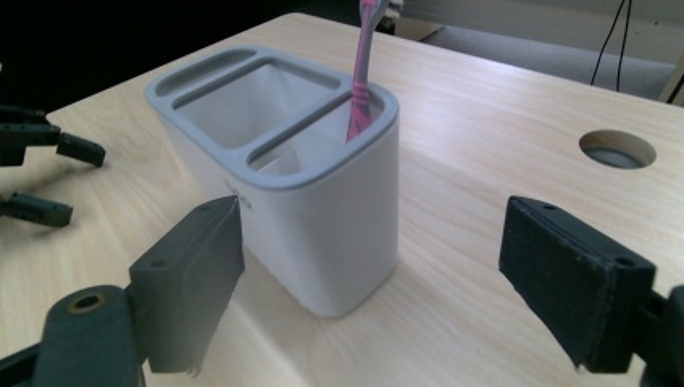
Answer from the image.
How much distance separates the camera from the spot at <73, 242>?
Depth: 28.5 cm.
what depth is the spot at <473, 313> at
It's about 19.6 cm away.
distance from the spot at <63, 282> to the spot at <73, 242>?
I get 4.3 cm.
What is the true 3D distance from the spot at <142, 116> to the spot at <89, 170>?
Best guess: 9.9 cm.
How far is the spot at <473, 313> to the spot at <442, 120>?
approx 19.4 cm
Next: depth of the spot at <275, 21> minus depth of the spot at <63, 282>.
The gap is 36.2 cm.
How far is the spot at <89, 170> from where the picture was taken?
Estimated at 35.9 cm.
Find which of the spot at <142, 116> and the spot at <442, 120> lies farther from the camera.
Looks like the spot at <142, 116>.
